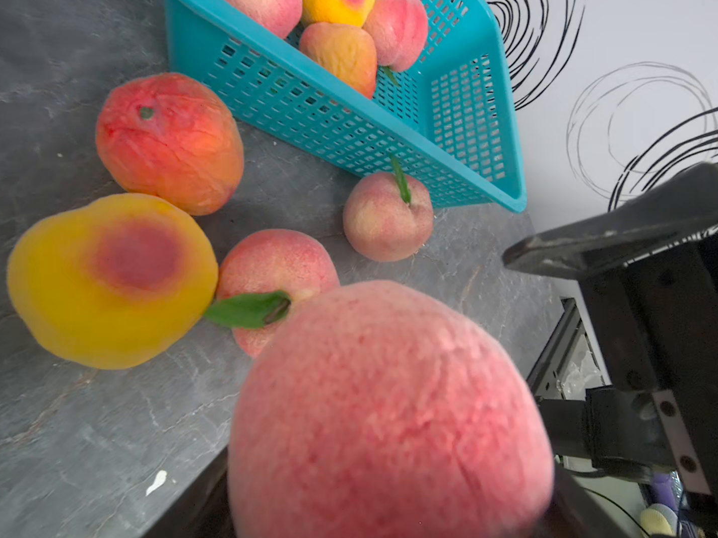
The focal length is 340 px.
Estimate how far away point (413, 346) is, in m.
0.064
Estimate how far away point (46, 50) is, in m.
0.193
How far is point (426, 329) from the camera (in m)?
0.067
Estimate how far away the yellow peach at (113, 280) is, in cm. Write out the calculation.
Actual size ≈ 6.8 cm
Opposite edges: (86, 205), (143, 362)
Apparent size = √((143 - 86)² + (362 - 205)²) = 167 px
Distance from the camera = focal length × actual size / apparent size = 340 × 6.8 / 167 = 13.8 cm
